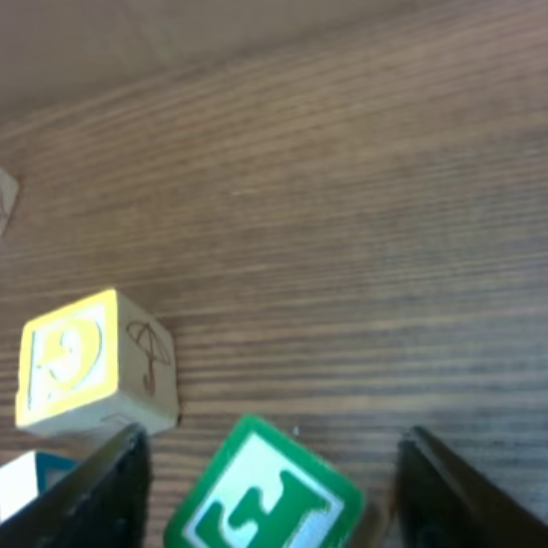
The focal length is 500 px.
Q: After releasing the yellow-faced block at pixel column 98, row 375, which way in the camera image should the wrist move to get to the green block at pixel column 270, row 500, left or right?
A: Right.
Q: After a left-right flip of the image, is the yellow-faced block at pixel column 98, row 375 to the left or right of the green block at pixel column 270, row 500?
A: Right.
